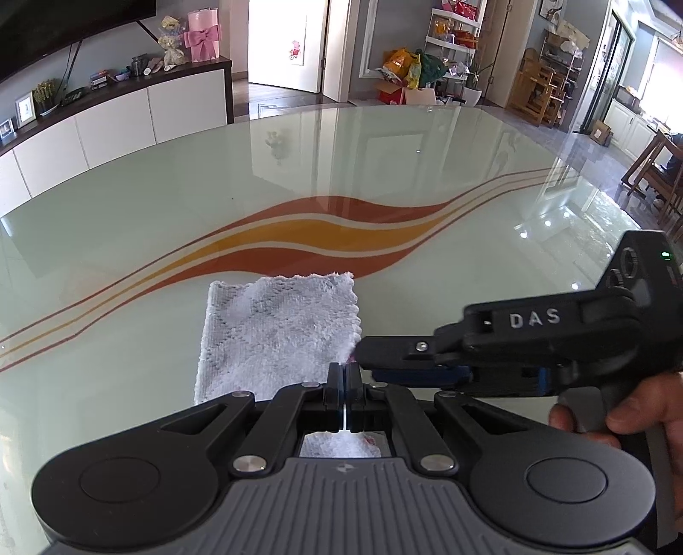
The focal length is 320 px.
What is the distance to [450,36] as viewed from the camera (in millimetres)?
1637

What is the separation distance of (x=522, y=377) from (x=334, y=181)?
0.31 meters

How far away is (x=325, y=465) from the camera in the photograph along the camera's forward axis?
6.0cm

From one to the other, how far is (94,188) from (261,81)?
8.195ft

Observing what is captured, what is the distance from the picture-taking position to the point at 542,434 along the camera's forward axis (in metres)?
0.06

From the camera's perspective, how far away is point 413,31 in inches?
64.60

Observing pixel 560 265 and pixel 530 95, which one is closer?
pixel 560 265

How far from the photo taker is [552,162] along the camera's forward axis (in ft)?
1.88

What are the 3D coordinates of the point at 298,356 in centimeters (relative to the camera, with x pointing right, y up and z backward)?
(-3.2, -4.3, -21.8)

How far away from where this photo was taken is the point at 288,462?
61 millimetres

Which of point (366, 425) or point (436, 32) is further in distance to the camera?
point (436, 32)

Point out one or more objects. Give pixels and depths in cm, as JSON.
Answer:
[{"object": "white towel", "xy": [278, 337], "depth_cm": 22.8}]

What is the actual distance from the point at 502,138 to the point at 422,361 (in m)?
0.65

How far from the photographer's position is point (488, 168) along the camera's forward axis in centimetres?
47.0

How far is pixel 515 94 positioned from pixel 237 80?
2736 mm

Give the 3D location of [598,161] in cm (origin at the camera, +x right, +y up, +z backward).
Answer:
(275.0, 145.1, -241.9)

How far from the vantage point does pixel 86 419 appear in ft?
0.55

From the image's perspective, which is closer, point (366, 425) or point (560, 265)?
point (366, 425)
